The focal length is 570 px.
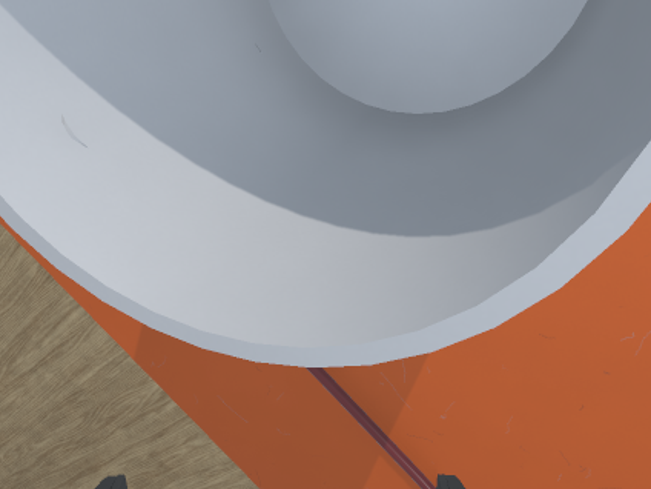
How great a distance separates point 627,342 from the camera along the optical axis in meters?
0.168

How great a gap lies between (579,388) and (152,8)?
162 millimetres

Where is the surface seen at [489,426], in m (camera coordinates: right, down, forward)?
(0.058, 0.065, 0.200)

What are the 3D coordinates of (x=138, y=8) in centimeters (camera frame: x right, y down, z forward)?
(-3.5, -4.4, 10.5)

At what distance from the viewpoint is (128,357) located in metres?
1.424

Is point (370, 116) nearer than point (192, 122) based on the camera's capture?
No

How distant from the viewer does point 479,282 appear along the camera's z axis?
0.199 feet

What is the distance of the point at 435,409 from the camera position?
20.5 cm

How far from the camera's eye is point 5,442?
186.9 centimetres

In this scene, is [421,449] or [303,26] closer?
[303,26]

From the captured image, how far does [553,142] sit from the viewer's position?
3.05 inches

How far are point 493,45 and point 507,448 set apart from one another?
0.139 m

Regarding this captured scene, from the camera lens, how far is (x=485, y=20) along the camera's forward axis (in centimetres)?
13.7

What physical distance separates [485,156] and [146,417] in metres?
1.588

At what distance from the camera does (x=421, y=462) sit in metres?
0.220

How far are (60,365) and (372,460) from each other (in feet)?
5.027
